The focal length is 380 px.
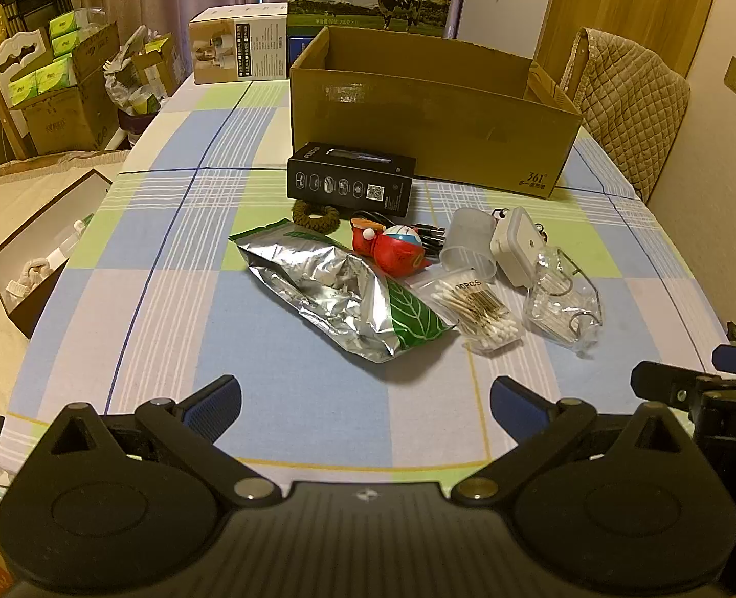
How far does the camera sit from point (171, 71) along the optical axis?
950mm

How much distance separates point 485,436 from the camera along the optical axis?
26.2cm

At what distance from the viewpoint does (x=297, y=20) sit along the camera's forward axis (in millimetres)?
511

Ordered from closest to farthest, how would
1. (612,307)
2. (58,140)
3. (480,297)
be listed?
(480,297) < (612,307) < (58,140)

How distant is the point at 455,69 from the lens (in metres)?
0.51

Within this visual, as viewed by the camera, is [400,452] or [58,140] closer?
[400,452]

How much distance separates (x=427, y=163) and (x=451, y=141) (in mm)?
42

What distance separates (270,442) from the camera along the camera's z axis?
249mm

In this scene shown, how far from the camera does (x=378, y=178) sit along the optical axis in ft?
1.18

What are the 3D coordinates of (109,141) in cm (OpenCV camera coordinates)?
(-90.2, -54.1, 102.5)

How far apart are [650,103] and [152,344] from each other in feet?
3.81

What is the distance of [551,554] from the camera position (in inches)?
1.66

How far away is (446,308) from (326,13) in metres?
0.53

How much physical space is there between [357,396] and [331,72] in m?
0.32

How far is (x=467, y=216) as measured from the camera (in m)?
0.38

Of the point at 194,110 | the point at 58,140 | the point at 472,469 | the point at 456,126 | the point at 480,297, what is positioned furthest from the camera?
the point at 58,140

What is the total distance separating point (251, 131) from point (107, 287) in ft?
1.01

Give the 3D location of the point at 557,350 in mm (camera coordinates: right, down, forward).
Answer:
(171, 48, 313)

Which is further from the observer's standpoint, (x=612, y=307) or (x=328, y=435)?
(x=612, y=307)

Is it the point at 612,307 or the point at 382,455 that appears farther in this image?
the point at 612,307

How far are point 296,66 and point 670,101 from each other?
1.00 m

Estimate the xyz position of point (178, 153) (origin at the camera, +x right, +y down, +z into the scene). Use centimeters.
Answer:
(-26.2, -19.9, 45.4)

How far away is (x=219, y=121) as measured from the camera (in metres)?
0.51
